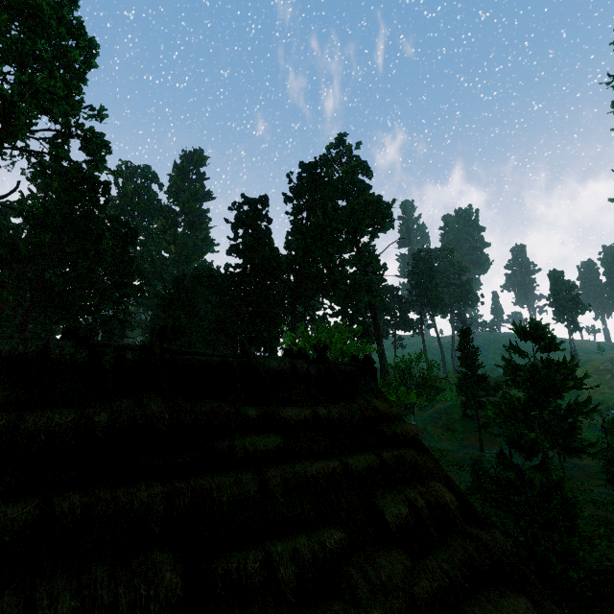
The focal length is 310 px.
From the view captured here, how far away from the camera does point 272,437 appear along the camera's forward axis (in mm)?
4562

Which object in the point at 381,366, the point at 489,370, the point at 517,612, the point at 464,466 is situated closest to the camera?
the point at 517,612

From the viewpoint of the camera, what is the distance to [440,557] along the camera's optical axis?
4.06 m

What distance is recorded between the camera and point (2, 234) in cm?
2675

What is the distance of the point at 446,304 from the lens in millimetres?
70375

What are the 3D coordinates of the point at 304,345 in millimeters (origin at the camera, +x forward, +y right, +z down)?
(11359, -89, 1438)

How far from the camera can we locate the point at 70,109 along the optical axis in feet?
95.3

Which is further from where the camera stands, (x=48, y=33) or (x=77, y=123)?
(x=48, y=33)

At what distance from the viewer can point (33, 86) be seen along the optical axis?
84.4 feet

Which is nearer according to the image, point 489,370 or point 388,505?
point 388,505

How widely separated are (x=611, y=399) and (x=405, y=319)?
3690cm

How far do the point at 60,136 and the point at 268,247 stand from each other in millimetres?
24301

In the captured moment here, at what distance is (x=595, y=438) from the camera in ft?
136

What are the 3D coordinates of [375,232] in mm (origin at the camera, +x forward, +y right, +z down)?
(53406, 11933, -12934)

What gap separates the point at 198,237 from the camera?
73750mm

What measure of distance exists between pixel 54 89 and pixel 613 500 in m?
60.4

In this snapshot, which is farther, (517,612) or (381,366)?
(381,366)

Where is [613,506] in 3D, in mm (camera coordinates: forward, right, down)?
(23938, 23900, 15522)

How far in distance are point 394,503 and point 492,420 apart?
138 feet

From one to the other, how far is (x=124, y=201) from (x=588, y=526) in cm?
8727

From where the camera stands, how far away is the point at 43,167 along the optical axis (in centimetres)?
3694

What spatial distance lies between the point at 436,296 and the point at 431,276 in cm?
505

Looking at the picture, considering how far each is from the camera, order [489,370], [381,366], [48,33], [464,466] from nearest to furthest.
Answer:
[464,466] → [48,33] → [381,366] → [489,370]
